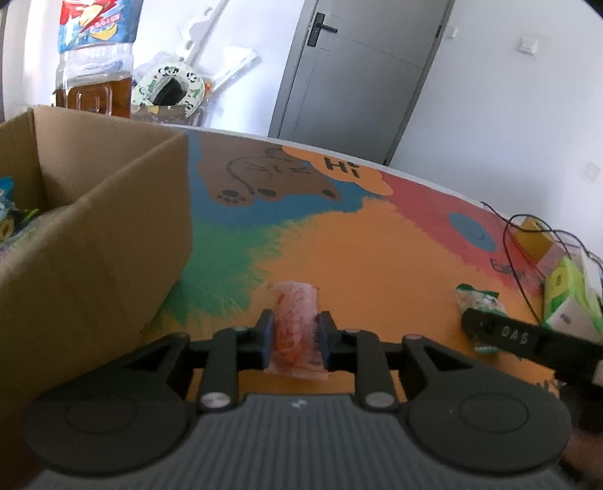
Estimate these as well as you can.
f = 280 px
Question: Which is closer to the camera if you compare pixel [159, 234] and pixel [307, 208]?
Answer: pixel [159, 234]

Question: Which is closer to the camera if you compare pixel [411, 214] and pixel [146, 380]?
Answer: pixel [146, 380]

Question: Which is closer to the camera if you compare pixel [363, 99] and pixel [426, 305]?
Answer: pixel [426, 305]

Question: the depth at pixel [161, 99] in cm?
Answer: 125.4 cm

